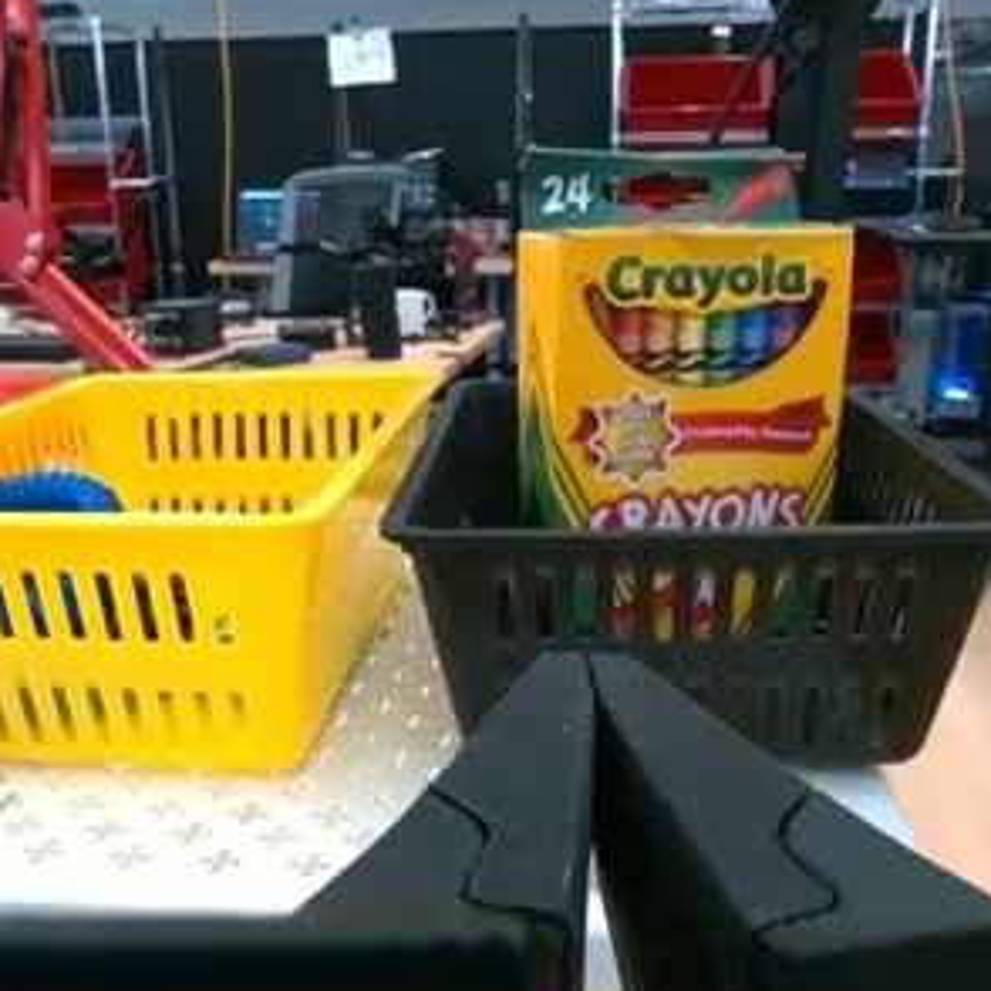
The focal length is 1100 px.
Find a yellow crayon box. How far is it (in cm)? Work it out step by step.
Position in the image: (679, 321)
Edge pixels: (520, 379), (841, 379)
Span in the image = 841 − 520 = 321 px
Actual span ≈ 7.4 cm
Depth = focal length × actual span ÷ span in the image = 1100 × 7.4 ÷ 321 = 25.4 cm
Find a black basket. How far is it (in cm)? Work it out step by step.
Position in the image: (824, 675)
Edge pixels: (403, 544), (981, 593)
Span in the image = √((981 − 403)² + (593 − 544)²) = 580 px
Actual span ≈ 10.2 cm
Depth = focal length × actual span ÷ span in the image = 1100 × 10.2 ÷ 580 = 19.3 cm
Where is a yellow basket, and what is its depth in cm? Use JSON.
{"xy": [139, 635], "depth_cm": 20.1}
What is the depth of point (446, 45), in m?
4.434
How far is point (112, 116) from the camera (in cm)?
461.1
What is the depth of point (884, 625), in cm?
19.5
